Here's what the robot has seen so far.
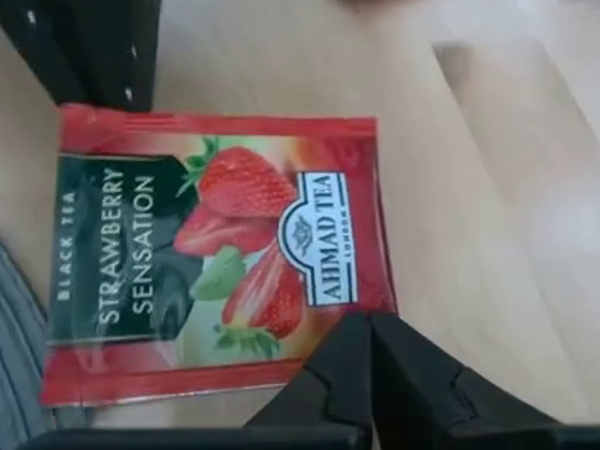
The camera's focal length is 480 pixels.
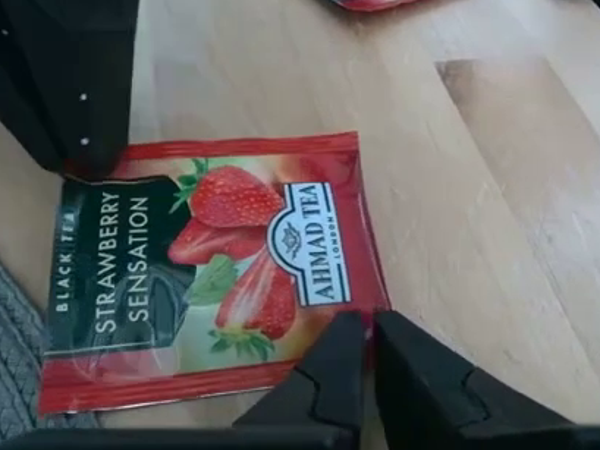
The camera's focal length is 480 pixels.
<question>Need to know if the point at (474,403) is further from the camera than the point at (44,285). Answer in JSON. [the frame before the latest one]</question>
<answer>{"estimate": false}</answer>
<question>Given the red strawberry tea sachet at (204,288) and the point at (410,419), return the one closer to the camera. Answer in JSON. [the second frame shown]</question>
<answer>{"estimate": "point at (410,419)"}</answer>
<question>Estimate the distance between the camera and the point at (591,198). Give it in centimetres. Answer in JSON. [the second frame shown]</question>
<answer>{"estimate_cm": 12.0}</answer>
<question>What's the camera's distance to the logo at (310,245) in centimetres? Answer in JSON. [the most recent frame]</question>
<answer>{"estimate_cm": 10.3}</answer>
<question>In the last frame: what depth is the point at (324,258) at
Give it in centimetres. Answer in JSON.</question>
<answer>{"estimate_cm": 10.1}</answer>
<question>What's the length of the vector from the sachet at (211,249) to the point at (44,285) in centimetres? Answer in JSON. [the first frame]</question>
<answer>{"estimate_cm": 3.5}</answer>
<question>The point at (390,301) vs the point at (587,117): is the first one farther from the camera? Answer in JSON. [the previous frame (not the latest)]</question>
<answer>{"estimate": false}</answer>
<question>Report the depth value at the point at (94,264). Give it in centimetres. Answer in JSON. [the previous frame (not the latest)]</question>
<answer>{"estimate_cm": 10.0}</answer>
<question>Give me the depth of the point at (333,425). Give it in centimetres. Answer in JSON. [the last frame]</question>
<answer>{"estimate_cm": 5.7}</answer>
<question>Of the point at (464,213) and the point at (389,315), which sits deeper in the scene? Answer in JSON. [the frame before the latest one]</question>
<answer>{"estimate": "point at (464,213)"}</answer>
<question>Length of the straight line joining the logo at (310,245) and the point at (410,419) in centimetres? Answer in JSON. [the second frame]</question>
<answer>{"estimate_cm": 4.1}</answer>
